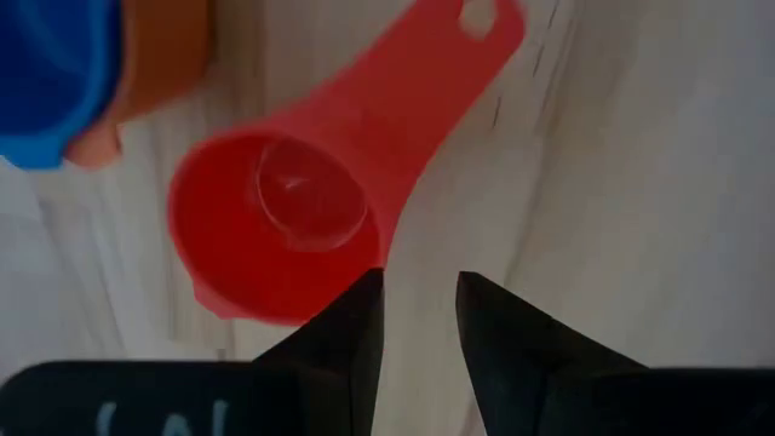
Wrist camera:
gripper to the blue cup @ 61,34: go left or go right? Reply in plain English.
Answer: My answer: left.
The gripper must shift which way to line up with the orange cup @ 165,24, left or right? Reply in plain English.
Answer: Left.
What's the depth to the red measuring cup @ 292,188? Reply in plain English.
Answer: 166 millimetres, roughly.
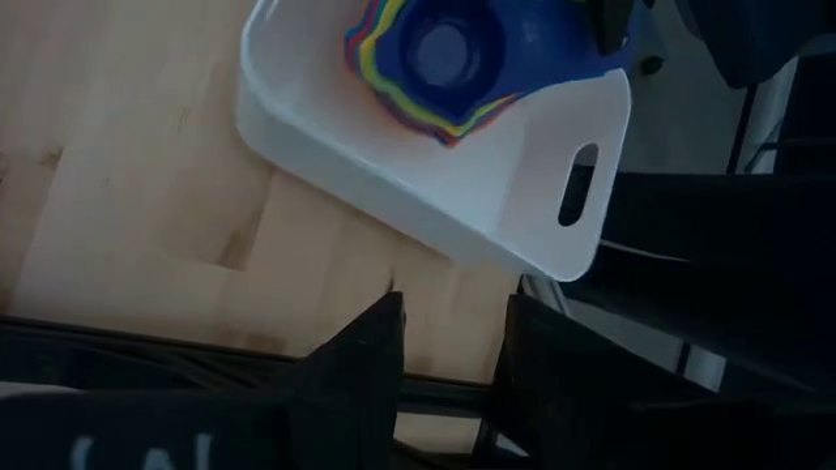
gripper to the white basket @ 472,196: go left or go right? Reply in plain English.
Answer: My answer: right.
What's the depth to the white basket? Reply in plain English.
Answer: 316 millimetres, roughly.
